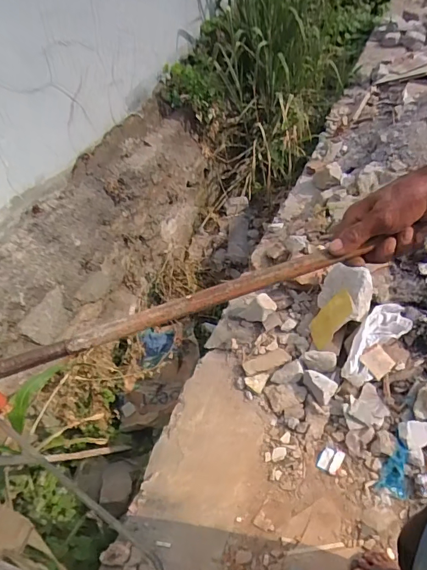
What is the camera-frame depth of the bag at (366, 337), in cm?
150.4
